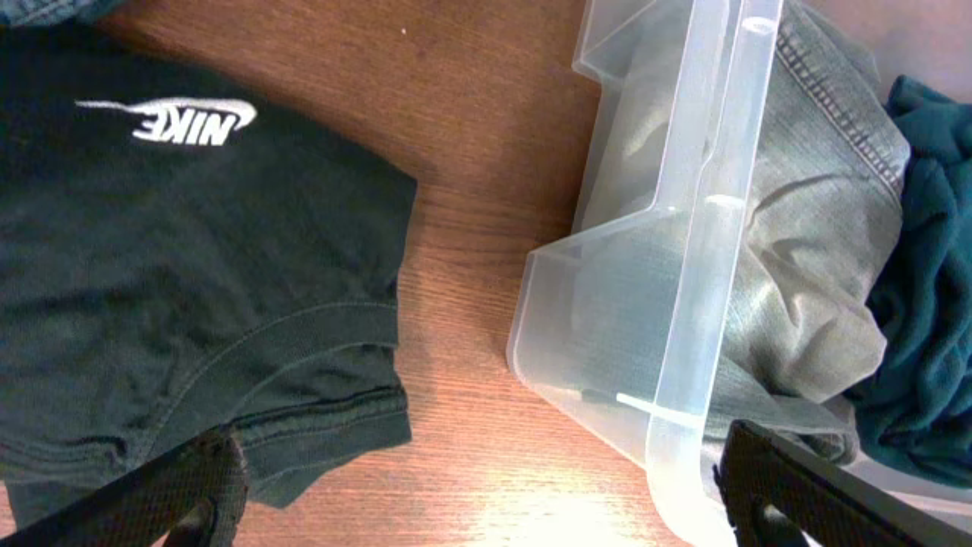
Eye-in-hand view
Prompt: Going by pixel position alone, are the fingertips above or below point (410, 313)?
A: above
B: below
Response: B

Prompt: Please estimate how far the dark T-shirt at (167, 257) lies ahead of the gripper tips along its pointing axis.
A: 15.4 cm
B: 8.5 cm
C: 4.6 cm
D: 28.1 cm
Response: B

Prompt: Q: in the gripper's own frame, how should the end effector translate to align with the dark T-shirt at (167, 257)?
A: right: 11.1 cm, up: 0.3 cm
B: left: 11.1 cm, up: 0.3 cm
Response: B

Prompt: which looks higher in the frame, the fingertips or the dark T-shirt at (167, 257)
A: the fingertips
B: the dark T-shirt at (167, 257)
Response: B

